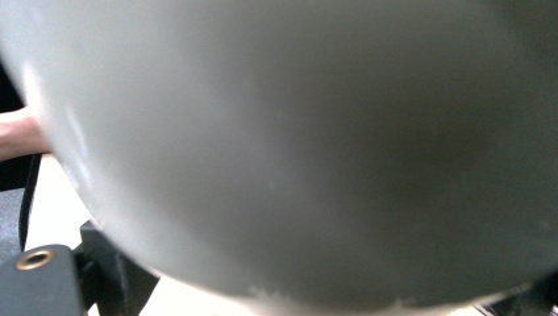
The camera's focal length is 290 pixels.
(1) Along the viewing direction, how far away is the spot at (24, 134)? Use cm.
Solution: 31.7 centimetres.
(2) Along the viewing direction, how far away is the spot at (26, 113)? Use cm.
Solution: 31.3 centimetres.
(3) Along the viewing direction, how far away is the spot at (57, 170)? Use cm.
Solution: 31.4 centimetres.
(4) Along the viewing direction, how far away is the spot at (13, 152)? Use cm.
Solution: 32.9 centimetres.
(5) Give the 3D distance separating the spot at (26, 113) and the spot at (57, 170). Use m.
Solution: roughly 0.070 metres
